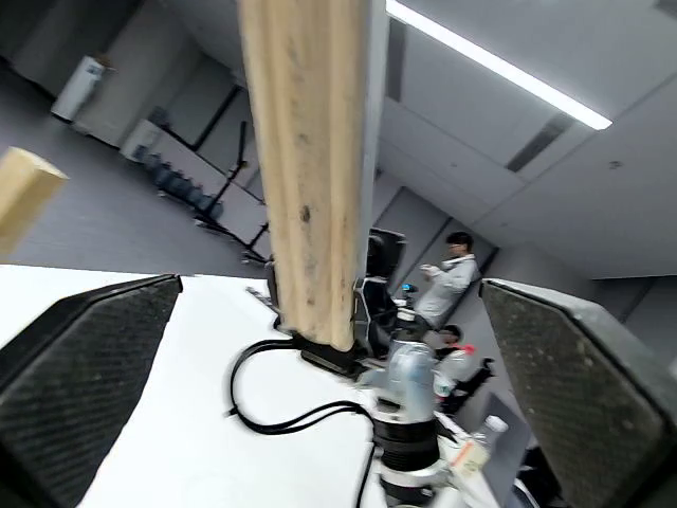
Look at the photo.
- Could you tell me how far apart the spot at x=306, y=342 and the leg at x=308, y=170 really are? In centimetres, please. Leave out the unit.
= 15.7
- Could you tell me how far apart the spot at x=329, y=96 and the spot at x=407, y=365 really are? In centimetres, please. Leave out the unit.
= 22.3
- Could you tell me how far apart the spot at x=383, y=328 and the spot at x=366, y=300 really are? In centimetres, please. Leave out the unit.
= 4.3
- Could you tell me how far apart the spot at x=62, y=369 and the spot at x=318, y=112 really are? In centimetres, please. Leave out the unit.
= 13.0
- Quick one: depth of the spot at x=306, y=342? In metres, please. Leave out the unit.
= 0.270
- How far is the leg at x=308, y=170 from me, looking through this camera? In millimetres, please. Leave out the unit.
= 157
